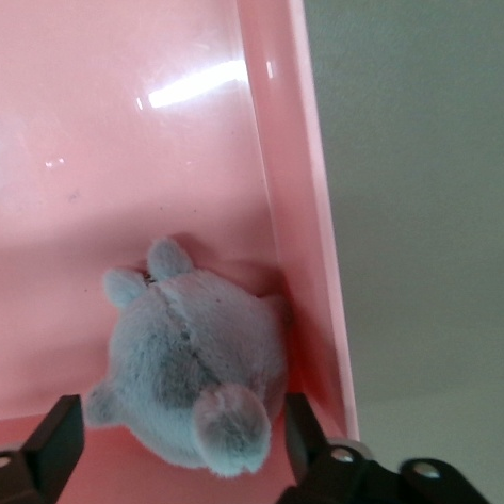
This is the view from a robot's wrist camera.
The glossy pink bin at (48, 137), compared to the grey plush toy, appears on the left side in the image.
the on-screen vertical direction for getting the glossy pink bin at (48, 137) to the grey plush toy is down
